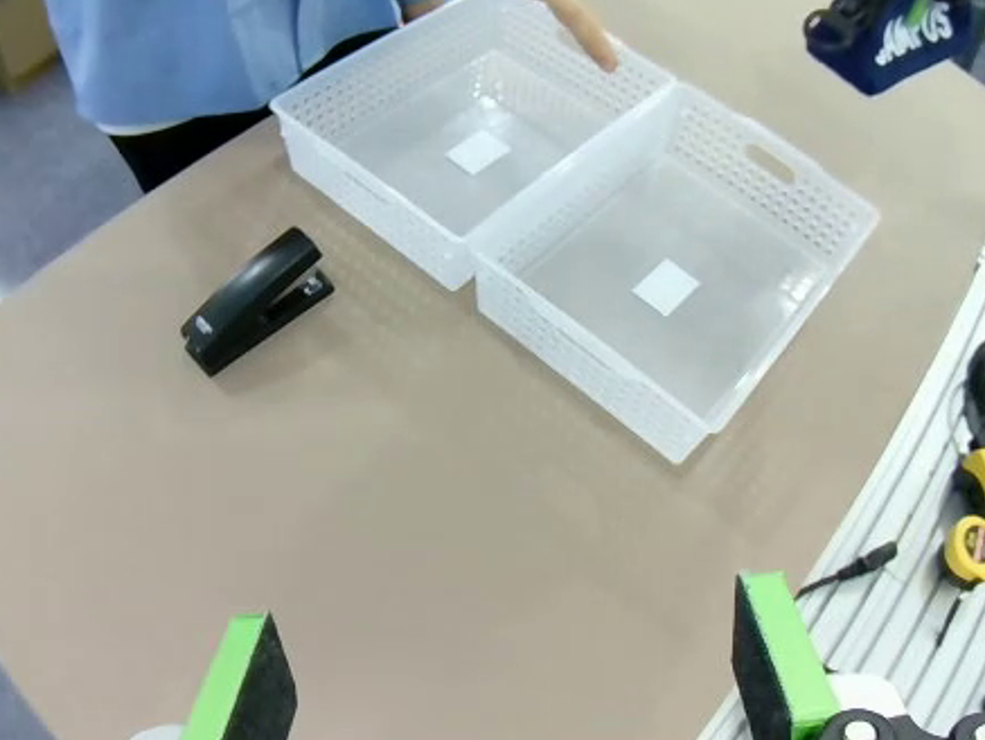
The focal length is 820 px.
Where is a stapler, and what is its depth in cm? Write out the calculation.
Location: (258, 298)
Endpoints: (192, 355), (318, 253)
Size in the image = √((318 - 192)² + (355 - 253)²) = 162 px
True size ≈ 11.5 cm
Distance = focal length · true size / size in the image = 820 · 11.5 / 162 = 58.2 cm
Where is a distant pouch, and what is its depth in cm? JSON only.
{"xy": [891, 23], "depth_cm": 54.8}
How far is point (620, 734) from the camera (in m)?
0.47
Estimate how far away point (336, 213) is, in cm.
66.4
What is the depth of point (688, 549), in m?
0.53
